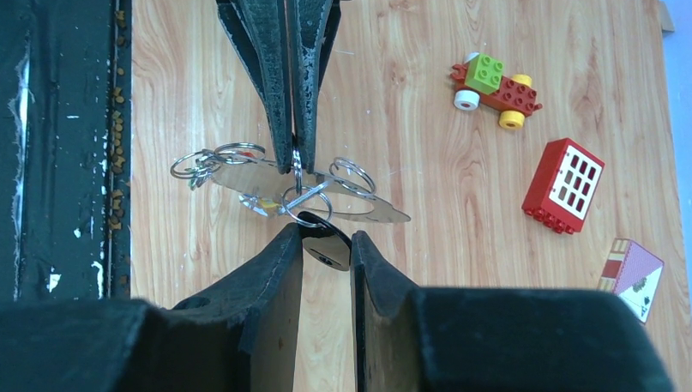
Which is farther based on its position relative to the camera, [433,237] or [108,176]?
[433,237]

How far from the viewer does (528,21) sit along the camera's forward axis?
476 millimetres

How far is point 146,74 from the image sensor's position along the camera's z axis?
0.347 m

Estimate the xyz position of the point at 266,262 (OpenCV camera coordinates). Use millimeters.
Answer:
(-23, 19, 104)

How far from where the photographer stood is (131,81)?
0.343m

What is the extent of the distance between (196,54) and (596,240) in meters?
0.529

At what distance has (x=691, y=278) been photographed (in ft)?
1.705

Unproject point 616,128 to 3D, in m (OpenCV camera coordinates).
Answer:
(0.372, -0.093, 0.504)

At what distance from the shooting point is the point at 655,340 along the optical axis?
496mm

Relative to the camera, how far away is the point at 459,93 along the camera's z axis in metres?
0.419

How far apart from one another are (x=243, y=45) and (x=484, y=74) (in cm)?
32.1

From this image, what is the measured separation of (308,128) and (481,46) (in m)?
0.415

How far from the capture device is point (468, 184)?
0.434 m

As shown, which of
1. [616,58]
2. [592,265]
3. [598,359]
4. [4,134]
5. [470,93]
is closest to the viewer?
[598,359]

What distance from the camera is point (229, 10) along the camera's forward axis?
147mm

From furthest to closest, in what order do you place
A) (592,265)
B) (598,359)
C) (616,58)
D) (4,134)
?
(616,58), (592,265), (4,134), (598,359)

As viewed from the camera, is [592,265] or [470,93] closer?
[470,93]

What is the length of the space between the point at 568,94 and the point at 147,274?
0.543 m

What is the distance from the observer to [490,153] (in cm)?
44.5

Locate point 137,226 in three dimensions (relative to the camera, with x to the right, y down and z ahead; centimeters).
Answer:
(-19.2, 2.8, 33.6)

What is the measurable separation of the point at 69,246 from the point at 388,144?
1.052 feet

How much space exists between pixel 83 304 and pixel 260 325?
0.142 feet

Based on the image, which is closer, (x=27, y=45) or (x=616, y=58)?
(x=27, y=45)
